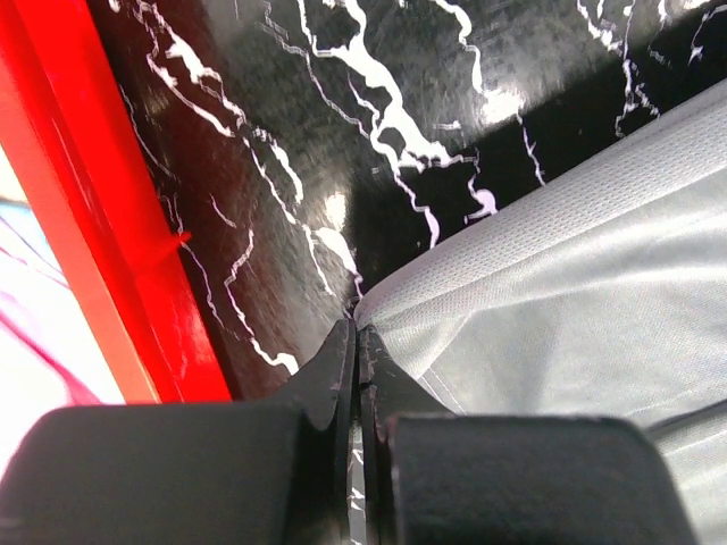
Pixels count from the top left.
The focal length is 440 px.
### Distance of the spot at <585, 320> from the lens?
0.20 m

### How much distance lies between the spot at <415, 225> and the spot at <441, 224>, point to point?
0.01 m

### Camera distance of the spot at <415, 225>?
0.20 m

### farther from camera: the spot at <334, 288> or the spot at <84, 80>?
the spot at <334, 288>

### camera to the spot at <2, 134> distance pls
0.12 m

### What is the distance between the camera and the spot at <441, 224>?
0.20 m

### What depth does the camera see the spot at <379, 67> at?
0.18 m

